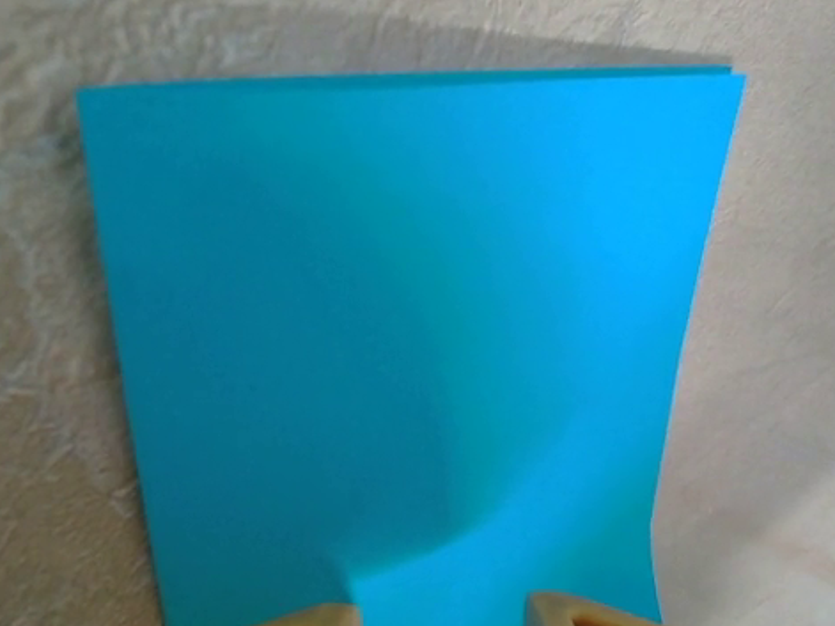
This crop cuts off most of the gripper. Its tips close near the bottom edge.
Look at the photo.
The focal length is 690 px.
In the gripper's frame, the paper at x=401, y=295 sits relative to its pointing line, up or down, at 45 millimeters up.
